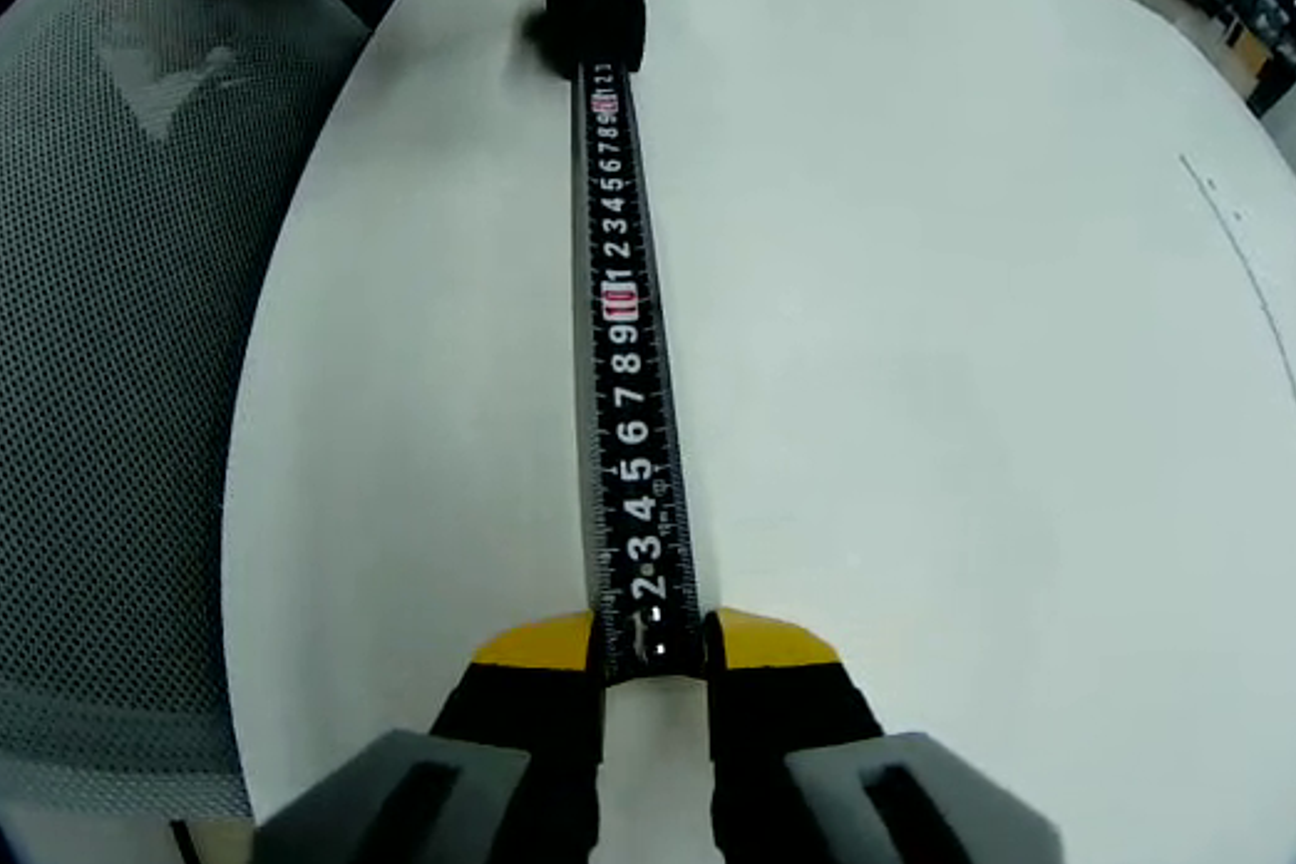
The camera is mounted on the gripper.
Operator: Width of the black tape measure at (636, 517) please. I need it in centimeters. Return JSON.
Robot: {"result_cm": 2.3}
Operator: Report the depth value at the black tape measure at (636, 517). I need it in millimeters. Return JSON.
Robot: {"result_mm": 119}
